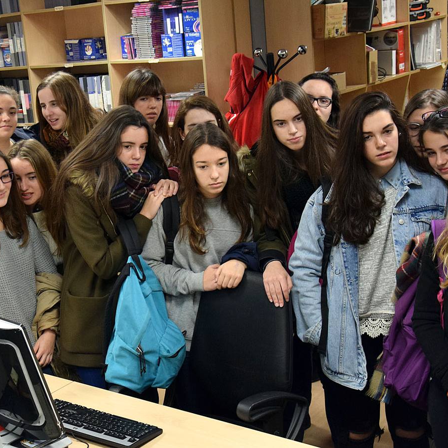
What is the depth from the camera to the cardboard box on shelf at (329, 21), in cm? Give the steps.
Opposite edges: (329, 3), (329, 39)
Actual size across the view ≈ 23.4 cm
Size in pixels = 39 - 3 = 36 px
Focal length ≈ 670 px
Distance from the camera = focal length · actual size / size in pixels = 670 · 23.4 / 36 = 435.5 cm
